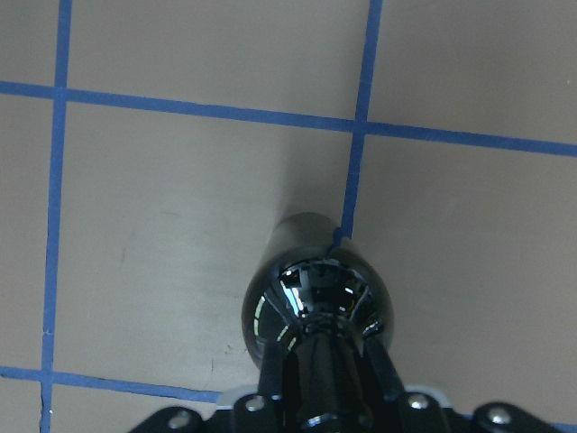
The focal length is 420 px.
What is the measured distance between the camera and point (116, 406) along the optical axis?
36.4cm

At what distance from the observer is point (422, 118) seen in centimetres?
33.5

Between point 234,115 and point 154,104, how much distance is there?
64 mm

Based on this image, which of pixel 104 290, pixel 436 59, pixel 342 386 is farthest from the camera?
pixel 104 290

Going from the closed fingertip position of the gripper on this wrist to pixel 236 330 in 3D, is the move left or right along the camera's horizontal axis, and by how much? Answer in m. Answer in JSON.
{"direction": "left", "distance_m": 0.059}

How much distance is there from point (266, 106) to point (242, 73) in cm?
3.2

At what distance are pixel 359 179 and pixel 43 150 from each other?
0.257 meters

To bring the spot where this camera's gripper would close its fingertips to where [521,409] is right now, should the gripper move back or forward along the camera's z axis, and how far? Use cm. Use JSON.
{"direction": "back", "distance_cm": 5.2}

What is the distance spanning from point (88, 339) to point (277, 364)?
28.2 centimetres

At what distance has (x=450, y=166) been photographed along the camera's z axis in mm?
339

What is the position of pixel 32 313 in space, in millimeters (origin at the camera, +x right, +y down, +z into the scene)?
(-222, 83, 354)

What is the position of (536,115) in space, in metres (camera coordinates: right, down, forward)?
(0.197, -0.080, 0.335)

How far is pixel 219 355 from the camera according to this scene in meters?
0.359

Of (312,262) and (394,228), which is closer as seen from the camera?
(312,262)

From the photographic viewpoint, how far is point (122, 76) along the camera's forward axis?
0.330 m

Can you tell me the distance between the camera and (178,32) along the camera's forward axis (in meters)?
0.326

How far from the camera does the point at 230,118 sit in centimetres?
33.4

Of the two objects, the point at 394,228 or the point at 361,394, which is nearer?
the point at 361,394

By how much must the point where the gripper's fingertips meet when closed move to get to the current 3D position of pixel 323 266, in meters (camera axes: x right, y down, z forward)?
(0.002, -0.035, 0.031)

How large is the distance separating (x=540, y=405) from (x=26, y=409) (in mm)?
453

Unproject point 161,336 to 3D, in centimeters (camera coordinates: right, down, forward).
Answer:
(-11.2, 10.3, 35.7)

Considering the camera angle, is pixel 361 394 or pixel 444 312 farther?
pixel 444 312

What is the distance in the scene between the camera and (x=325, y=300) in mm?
183

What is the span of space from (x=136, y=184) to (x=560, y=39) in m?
0.358

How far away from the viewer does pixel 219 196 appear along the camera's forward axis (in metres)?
0.342

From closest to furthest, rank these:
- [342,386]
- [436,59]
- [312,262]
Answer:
[342,386]
[312,262]
[436,59]

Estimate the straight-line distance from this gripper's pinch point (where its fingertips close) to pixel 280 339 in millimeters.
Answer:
29
